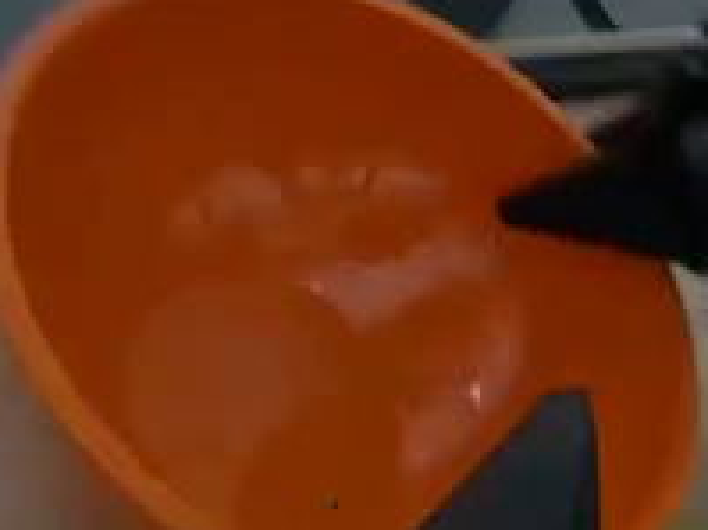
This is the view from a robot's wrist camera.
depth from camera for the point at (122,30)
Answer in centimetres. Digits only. 34.8
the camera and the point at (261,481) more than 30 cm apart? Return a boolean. true
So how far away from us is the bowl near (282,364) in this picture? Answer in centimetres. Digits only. 40.5
